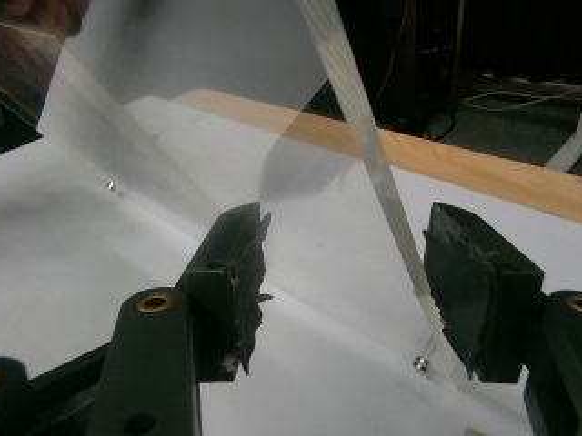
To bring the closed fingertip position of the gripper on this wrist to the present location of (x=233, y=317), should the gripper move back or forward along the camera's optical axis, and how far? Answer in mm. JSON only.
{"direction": "back", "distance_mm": 38}

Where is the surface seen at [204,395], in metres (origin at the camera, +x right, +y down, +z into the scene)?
(-0.043, 0.089, 0.200)

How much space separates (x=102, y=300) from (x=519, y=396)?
0.247 metres

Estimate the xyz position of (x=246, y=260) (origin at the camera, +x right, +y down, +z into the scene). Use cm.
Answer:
(-0.9, 0.9, 8.2)

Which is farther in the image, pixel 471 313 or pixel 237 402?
pixel 237 402

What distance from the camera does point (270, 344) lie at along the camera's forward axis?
0.218 metres

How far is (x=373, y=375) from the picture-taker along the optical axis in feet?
0.632

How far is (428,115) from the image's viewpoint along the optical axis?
5.556 ft

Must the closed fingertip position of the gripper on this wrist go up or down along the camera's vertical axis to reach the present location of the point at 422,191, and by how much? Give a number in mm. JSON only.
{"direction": "up", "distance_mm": 27}

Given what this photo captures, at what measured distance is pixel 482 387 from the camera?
17.8 centimetres

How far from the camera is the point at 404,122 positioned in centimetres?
159.1

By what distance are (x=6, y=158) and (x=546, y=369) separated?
581mm

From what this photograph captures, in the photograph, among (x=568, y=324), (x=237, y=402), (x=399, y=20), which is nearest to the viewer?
(x=568, y=324)

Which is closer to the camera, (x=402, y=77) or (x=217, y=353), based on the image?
(x=217, y=353)

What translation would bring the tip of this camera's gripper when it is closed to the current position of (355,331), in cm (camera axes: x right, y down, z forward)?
(2.2, 5.5, 10.2)

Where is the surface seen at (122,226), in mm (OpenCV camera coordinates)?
(-139, 7, 333)

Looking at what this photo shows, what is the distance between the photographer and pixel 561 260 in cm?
22.7

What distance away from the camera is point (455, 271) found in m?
0.086

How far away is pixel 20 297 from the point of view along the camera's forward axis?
11.11 inches

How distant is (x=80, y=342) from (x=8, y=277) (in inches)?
4.39

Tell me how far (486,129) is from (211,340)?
179.0 cm

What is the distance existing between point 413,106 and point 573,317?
5.279ft

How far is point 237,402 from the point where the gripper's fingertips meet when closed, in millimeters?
124

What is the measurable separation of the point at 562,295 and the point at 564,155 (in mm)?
1569

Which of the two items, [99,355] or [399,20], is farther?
[399,20]

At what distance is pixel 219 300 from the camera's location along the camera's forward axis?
7.3 centimetres

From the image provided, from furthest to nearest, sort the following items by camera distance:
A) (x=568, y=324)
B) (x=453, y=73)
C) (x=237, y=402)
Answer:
(x=453, y=73)
(x=237, y=402)
(x=568, y=324)
